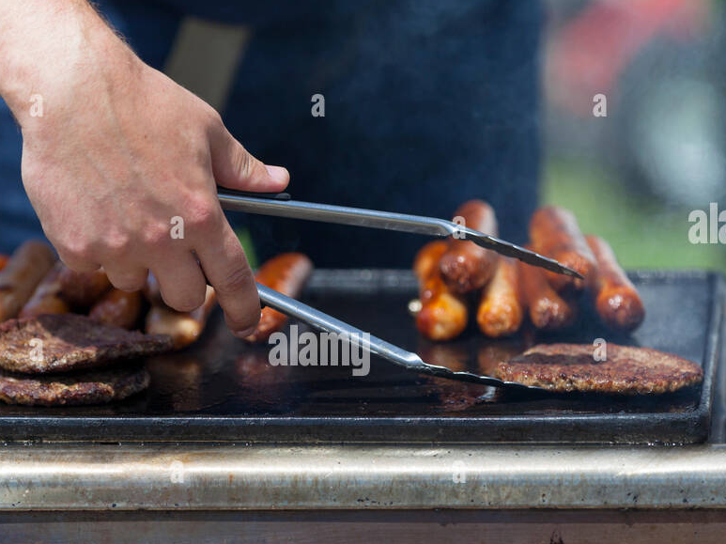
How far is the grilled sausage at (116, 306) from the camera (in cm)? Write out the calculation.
Edge pixels: (90, 310), (143, 310)
True size ≈ 11.2 cm
Size in the image = 143 - 90 = 53 px
Focal length ≈ 1150 px
Depth = focal length × true size / size in the image = 1150 × 11.2 / 53 = 243.0 cm
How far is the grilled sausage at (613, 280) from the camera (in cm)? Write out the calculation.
Edge pixels: (585, 237), (638, 326)
True size ≈ 20.6 cm
Size in the image = √((638 - 585)² + (326 - 237)²) = 104 px
Depth = focal length × true size / size in the image = 1150 × 20.6 / 104 = 227.8 cm
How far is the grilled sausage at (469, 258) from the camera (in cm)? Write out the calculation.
Edge pixels: (487, 203), (457, 294)
True size ≈ 19.8 cm
Size in the image = √((487 - 457)² + (294 - 203)²) = 96 px
Depth = focal length × true size / size in the image = 1150 × 19.8 / 96 = 237.2 cm
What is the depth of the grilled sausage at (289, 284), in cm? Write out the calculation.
Edge pixels: (293, 253), (248, 341)
True size ≈ 21.7 cm
Size in the image = √((293 - 248)² + (341 - 253)²) = 99 px
Depth = focal length × true size / size in the image = 1150 × 21.7 / 99 = 252.1 cm
